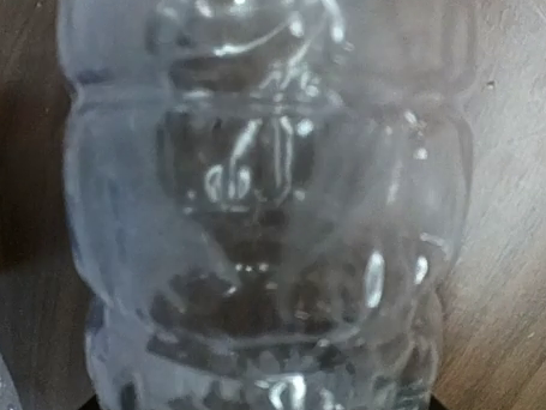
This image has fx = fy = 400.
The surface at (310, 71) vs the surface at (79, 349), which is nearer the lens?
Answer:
the surface at (310, 71)
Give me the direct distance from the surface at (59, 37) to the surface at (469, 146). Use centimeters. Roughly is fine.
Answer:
12 centimeters
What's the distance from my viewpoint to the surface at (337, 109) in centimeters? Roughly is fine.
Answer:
9 centimeters
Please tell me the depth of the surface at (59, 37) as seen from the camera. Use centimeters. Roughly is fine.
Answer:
10 centimeters
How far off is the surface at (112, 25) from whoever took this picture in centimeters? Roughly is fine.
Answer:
9 centimeters
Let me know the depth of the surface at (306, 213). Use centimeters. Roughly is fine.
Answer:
9 centimeters
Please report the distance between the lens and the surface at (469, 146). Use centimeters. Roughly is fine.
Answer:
9 centimeters
